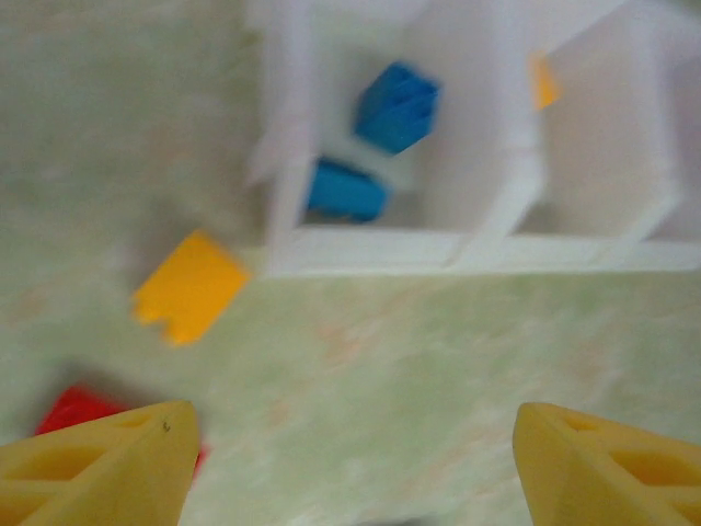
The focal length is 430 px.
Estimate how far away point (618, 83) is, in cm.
28.1
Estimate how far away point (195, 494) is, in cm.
20.0
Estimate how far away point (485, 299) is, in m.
0.291
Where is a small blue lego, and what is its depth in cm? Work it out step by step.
Location: (395, 115)
Opposite edges: (376, 146), (419, 75)
Apparent size = √((419 - 376)² + (146 - 75)²) = 83 px
Real size ≈ 4.6 cm
Depth = focal length · real size / apparent size = 430 · 4.6 / 83 = 23.8 cm
